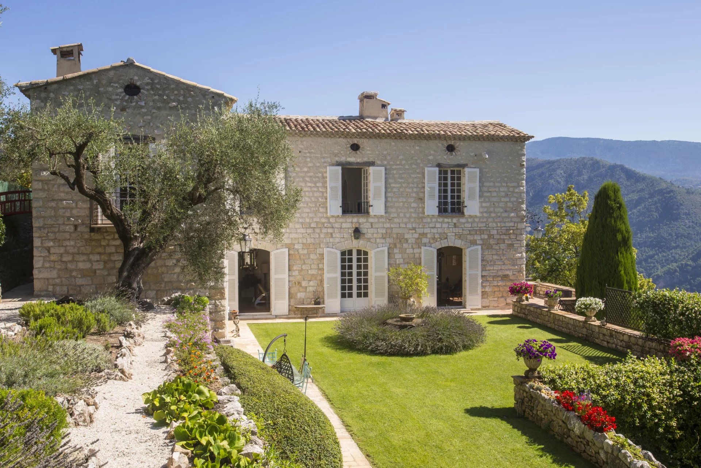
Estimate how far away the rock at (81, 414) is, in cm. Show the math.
Opposite edges: (80, 399), (80, 425)
True span ≈ 23.8 cm
Span in pixels = 425 − 399 = 26 px
Focal length ≈ 540 px
Depth = focal length × true span / span in pixels = 540 × 23.8 / 26 = 494.3 cm
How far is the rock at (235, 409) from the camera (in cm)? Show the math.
Opposite edges: (220, 412), (247, 419)
True span ≈ 28.0 cm
Span in pixels = √((247 − 220)² + (419 − 412)²) = 28 px
Depth = focal length × true span / span in pixels = 540 × 28.0 / 28 = 540.0 cm
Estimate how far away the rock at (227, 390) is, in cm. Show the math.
Opposite edges: (217, 392), (241, 392)
True span ≈ 27.5 cm
Span in pixels = 241 − 217 = 24 px
Depth = focal length × true span / span in pixels = 540 × 27.5 / 24 = 618.8 cm
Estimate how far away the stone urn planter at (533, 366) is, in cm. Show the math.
Opposite edges: (532, 358), (532, 379)
True span ≈ 32.3 cm
Span in pixels = 379 − 358 = 21 px
Depth = focal length × true span / span in pixels = 540 × 32.3 / 21 = 830.6 cm
